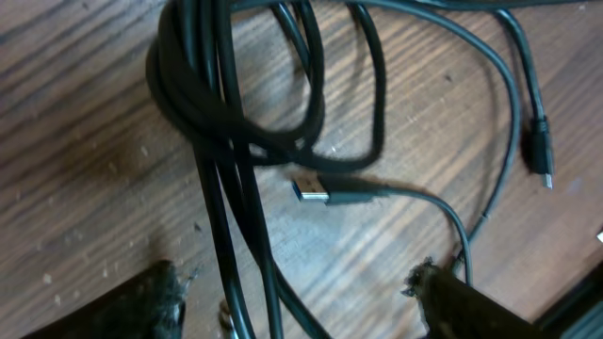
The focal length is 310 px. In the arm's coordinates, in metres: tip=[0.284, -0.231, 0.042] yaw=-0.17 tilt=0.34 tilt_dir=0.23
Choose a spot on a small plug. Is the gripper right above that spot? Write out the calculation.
Small plug: at (543, 165)
Going straight down, the gripper lands at: (265, 208)
Error right in the picture ≈ 0.168 m
Error up in the picture ≈ 0.009 m
Picture right, in the arm's axes = (cos(yaw), sin(yaw)) = (cos(-0.17), sin(-0.17)) = (0.986, -0.169)
Picture up, in the arm's axes = (-sin(yaw), cos(yaw)) = (0.169, 0.986)
Move = error right · picture right + error up · picture up = 0.168 · (0.986, -0.169) + 0.009 · (0.169, 0.986) = (0.167, -0.020) m
Target = tip + move = (0.284, -0.231) + (0.167, -0.020) = (0.451, -0.251) m
Distance to move = √(0.167² + (-0.020)²) = 0.168 m
Lined up (within 0.02 m)? 0.168 ≥ 0.02, so no
